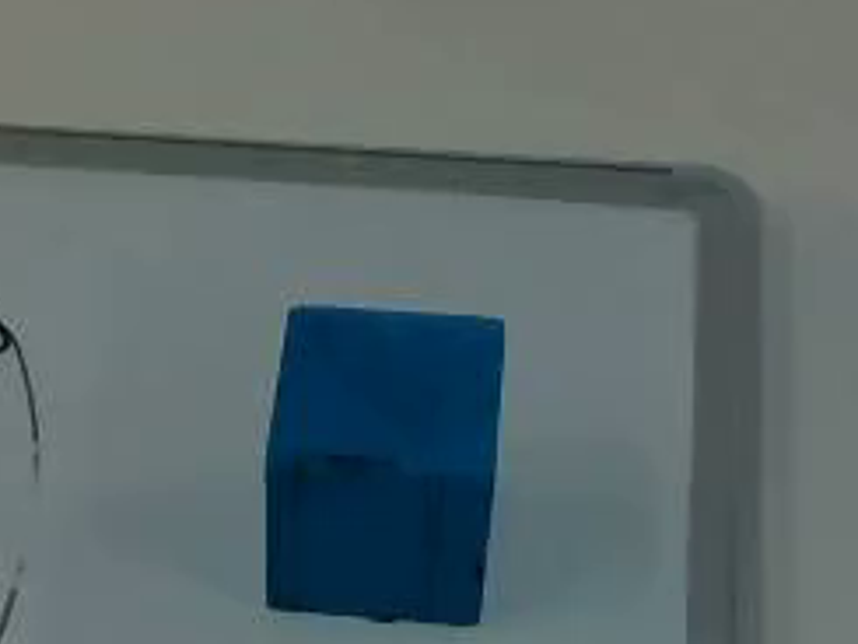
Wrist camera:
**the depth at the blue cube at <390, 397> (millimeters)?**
457 mm

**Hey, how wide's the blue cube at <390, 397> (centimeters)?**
4.7 cm

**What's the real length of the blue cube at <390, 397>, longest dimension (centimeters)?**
6.8 cm

